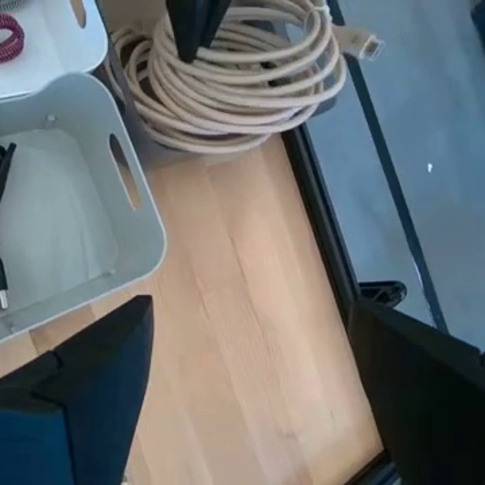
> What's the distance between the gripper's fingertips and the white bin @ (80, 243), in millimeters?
258 millimetres
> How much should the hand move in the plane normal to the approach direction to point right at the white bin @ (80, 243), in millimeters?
left: 114 millimetres, then down: 65 millimetres
